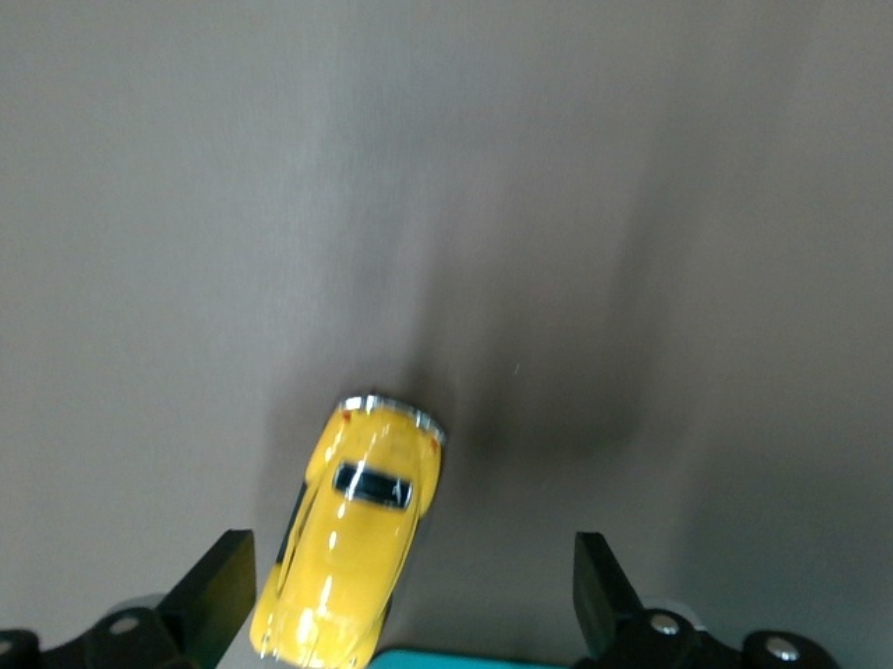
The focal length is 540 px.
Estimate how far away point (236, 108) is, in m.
0.18
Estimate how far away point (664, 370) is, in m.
0.20
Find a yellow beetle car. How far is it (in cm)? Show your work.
Position in the image: (373, 470)
Opposite edges: (294, 515), (405, 556)
Size in pixels = √((405 - 294)² + (556 - 515)²) = 118 px
Real size ≈ 4.0 cm
Depth = focal length × real size / size in pixels = 540 × 4.0 / 118 = 18.3 cm
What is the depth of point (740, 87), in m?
0.19
